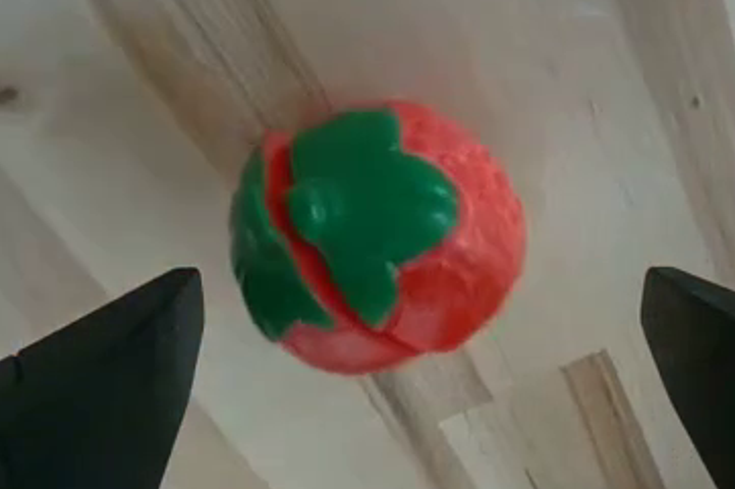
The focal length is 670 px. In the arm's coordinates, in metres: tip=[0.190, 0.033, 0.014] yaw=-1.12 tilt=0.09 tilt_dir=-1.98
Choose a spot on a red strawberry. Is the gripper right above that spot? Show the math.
Red strawberry: pixel (377, 237)
Going straight down, the gripper lands at: (443, 296)
Gap right in the picture ≈ -0.012 m
Gap up in the picture ≈ 0.017 m
Picture right, in the arm's axes = (cos(yaw), sin(yaw)) = (cos(-1.12), sin(-1.12)) = (0.436, -0.900)
Picture up, in the arm's axes = (-sin(yaw), cos(yaw)) = (0.900, 0.436)
Move = gap right × picture right + gap up × picture up = -0.012 × (0.436, -0.900) + 0.017 × (0.900, 0.436) = (0.010, 0.018) m
New position = tip + move = (0.190, 0.033) + (0.010, 0.018) = (0.200, 0.051) m
Distance to move = √(0.010² + 0.018²) = 0.021 m
Lined up (within 0.02 m)? 0.021 ≥ 0.02, so no
